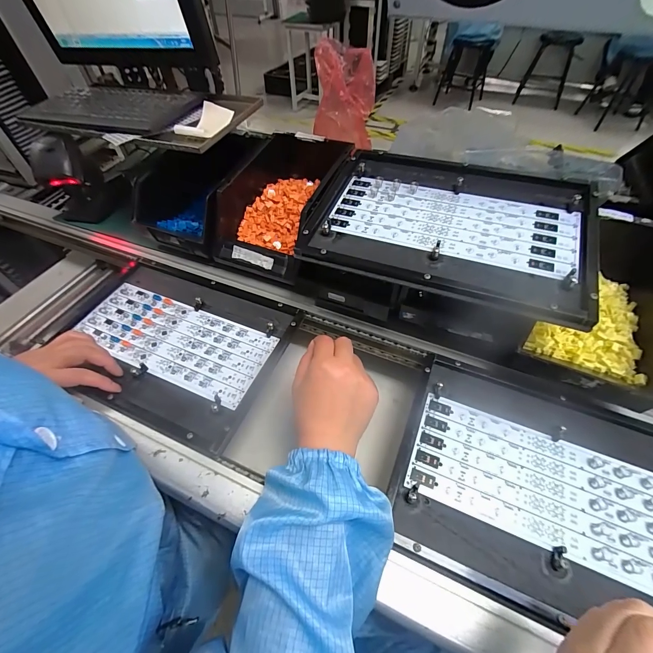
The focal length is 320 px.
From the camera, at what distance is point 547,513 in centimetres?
32.9

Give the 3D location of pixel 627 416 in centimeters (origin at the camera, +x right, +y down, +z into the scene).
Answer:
(35.7, 10.7, 38.3)

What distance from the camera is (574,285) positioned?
338 millimetres

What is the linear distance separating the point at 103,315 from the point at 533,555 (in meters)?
0.62

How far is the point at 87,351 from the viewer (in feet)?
1.34

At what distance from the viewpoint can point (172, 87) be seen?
1.999ft

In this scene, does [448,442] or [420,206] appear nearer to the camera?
[448,442]

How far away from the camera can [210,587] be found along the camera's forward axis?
0.44m

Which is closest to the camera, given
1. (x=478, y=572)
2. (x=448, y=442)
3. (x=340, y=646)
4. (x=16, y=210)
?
(x=340, y=646)

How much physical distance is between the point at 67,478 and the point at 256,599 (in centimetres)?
17.4

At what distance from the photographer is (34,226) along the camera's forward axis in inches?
25.72

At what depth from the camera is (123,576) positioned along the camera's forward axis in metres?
0.23

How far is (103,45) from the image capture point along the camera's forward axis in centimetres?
52.7

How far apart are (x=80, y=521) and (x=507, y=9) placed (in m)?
0.58

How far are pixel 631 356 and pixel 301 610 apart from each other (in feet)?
1.47

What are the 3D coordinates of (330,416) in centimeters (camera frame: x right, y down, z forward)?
(0.4, 8.9, 31.8)

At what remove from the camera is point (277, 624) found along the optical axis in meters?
0.24

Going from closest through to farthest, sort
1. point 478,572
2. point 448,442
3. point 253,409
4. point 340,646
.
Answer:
point 340,646 → point 478,572 → point 448,442 → point 253,409

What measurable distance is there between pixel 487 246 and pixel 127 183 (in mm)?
717

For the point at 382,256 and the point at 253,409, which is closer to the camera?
the point at 382,256

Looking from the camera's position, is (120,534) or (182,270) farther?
(182,270)

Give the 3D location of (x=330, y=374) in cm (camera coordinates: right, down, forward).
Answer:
(0.4, 4.8, 32.3)

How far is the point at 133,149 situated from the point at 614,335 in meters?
0.99
